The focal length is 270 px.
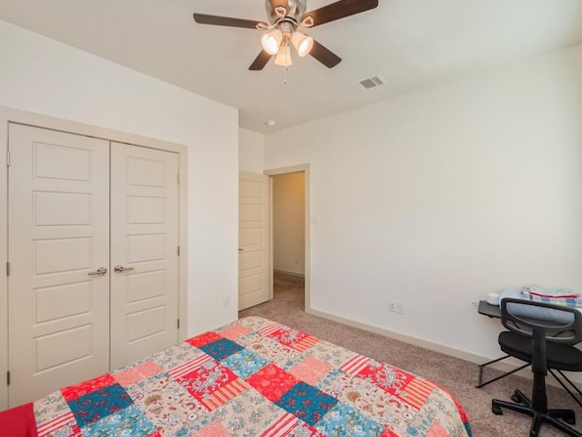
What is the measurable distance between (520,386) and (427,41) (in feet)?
9.70

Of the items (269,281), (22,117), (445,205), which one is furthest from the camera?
(269,281)

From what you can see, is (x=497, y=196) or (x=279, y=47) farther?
(x=497, y=196)

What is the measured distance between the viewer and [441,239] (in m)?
2.84

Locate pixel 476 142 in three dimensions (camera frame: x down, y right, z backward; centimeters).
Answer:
(-75, 181, -261)

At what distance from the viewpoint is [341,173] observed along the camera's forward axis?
3.62 meters

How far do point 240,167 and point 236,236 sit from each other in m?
1.25

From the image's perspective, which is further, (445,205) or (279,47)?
(445,205)

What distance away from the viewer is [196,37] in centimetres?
205

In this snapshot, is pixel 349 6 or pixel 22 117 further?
pixel 22 117

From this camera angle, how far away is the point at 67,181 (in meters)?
2.19

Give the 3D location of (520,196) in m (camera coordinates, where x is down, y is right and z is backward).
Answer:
(-0.20, 2.07, -2.41)

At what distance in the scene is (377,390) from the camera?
1.29 m

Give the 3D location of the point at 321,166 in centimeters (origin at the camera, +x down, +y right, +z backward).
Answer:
(-75, 44, -382)

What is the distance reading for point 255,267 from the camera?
4356 mm

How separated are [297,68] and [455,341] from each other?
314cm

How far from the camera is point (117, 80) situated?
2442mm

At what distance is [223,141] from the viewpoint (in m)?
3.34

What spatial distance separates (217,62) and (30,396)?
10.1 ft

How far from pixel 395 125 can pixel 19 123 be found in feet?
11.4

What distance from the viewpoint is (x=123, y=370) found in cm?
146

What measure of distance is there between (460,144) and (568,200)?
3.18 ft

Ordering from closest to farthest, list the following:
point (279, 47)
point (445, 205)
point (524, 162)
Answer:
point (279, 47)
point (524, 162)
point (445, 205)
